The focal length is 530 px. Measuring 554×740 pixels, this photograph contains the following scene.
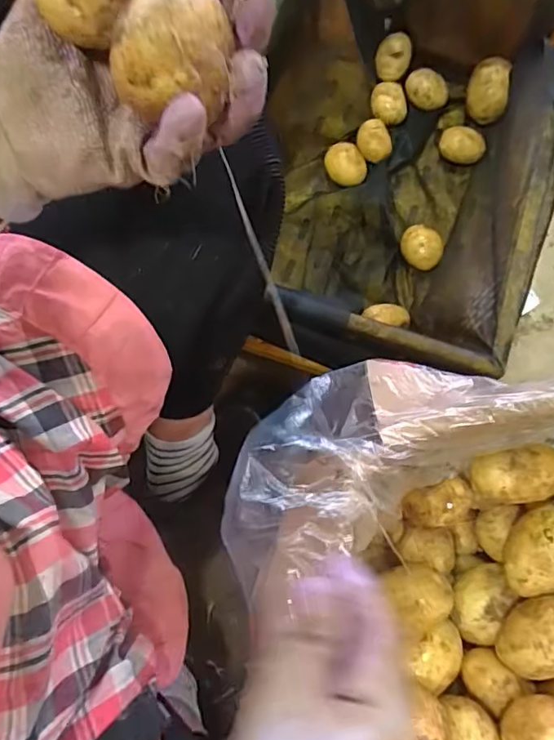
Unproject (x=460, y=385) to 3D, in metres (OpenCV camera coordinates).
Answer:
(0.171, 0.014, 0.499)

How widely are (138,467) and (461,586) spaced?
0.370m

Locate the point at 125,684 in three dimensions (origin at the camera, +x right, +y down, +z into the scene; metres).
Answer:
(-0.113, 0.233, 0.401)

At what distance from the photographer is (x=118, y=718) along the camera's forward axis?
0.384m

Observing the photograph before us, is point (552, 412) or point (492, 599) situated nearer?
point (552, 412)

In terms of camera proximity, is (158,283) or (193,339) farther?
(193,339)

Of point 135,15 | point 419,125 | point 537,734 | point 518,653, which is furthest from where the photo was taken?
point 419,125

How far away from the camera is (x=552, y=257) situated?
0.812 metres

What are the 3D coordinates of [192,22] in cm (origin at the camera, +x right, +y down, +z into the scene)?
(-3.5, -14.3, 21.5)

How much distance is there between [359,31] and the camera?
84.6cm

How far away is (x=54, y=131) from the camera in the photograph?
25.9cm

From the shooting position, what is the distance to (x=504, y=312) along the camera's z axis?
56.6cm

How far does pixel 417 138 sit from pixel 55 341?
0.695m

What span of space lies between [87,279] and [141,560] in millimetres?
291

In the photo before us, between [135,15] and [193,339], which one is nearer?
[135,15]

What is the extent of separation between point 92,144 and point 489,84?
0.768 m

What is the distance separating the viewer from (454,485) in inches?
20.26

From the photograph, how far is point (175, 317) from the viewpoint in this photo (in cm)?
42.2

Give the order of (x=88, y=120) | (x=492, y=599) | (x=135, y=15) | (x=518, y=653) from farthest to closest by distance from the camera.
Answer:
(x=492, y=599) > (x=518, y=653) > (x=88, y=120) > (x=135, y=15)

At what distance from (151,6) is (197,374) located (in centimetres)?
32.6

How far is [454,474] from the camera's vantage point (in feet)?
1.697

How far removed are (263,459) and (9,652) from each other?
0.199 meters

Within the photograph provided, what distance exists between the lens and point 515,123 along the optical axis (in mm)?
733
